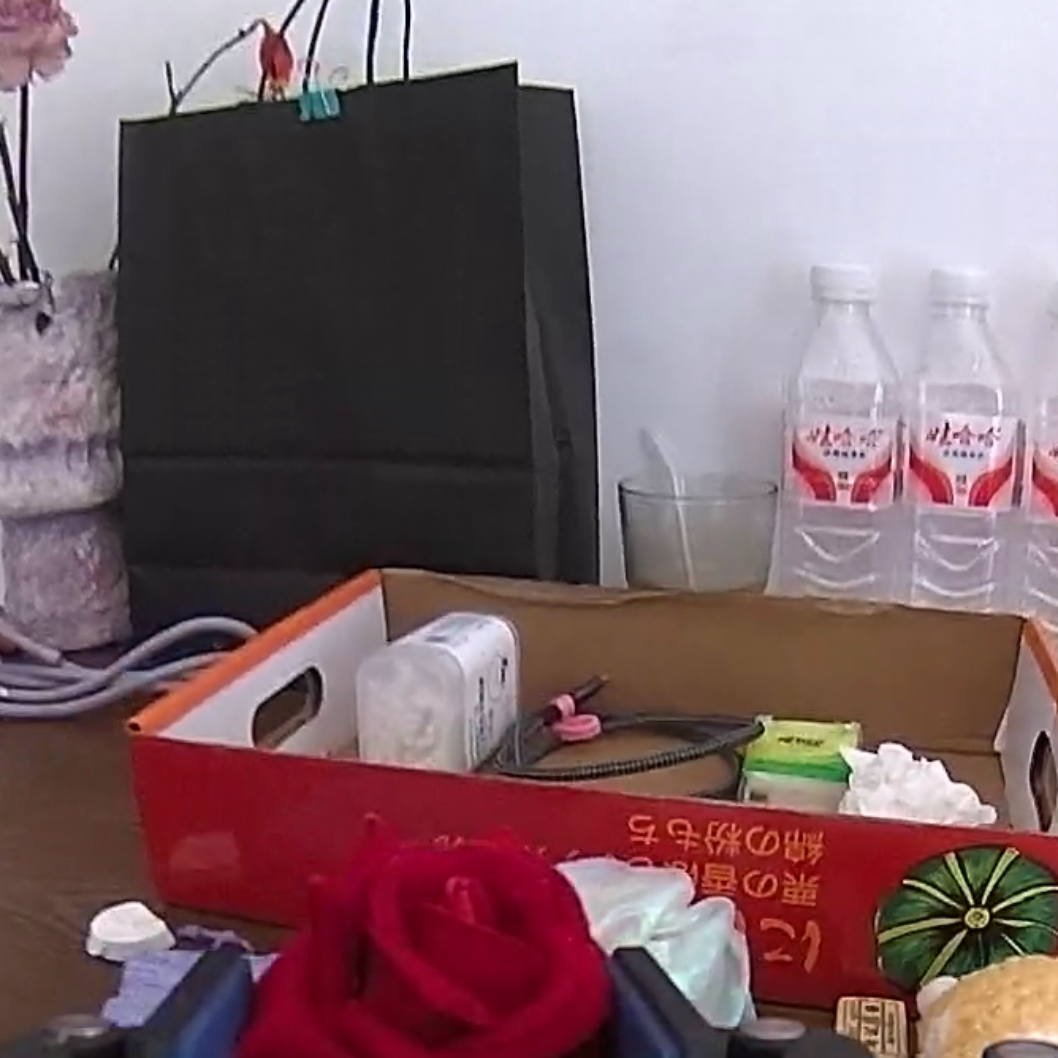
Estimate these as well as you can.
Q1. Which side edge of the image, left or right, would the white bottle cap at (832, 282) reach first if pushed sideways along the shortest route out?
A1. right

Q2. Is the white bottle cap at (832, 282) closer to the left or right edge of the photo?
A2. right

